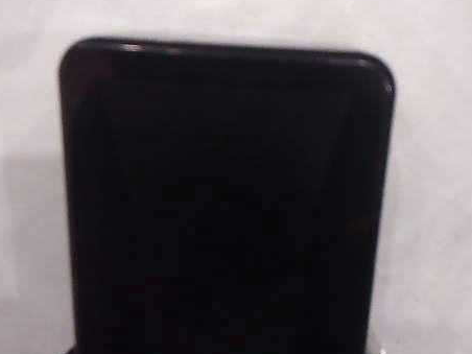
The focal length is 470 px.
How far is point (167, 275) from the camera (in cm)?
8.3
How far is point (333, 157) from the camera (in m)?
0.078
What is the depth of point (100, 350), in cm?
8.6
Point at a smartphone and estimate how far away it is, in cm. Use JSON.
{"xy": [226, 165], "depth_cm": 7.8}
